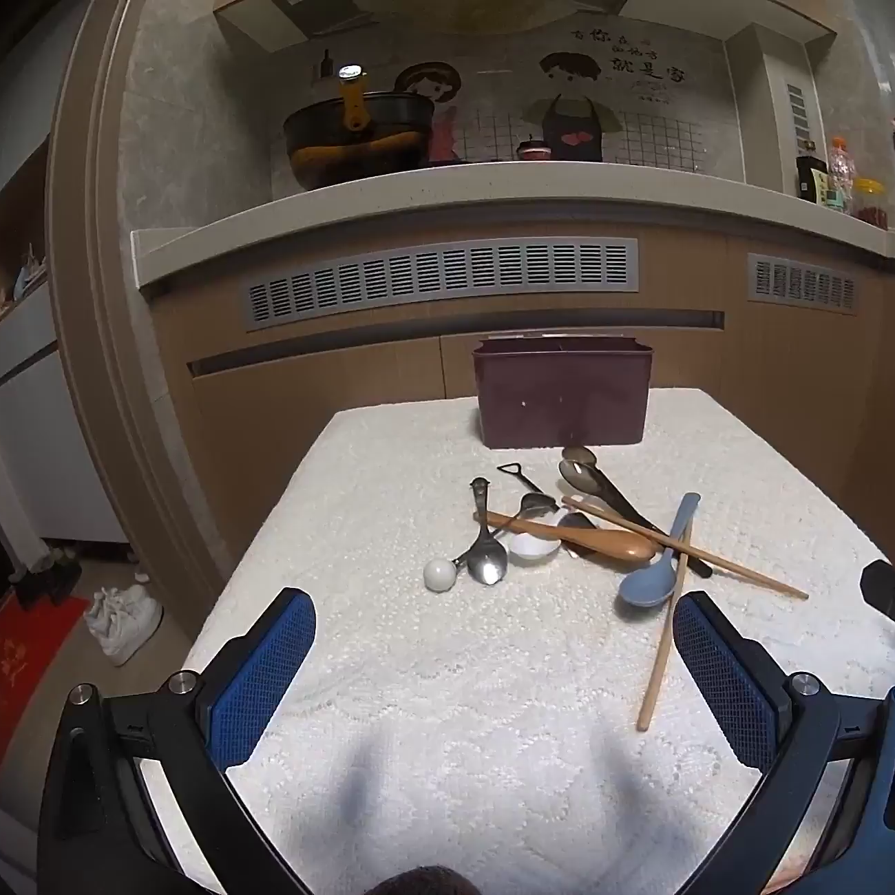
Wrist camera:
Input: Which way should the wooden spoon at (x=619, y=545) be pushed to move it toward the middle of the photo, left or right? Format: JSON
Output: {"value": "left"}
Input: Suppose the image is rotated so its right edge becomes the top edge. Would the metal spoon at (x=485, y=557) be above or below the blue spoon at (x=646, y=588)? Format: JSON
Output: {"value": "below"}
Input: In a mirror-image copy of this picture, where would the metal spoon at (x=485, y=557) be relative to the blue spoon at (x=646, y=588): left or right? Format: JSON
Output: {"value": "right"}
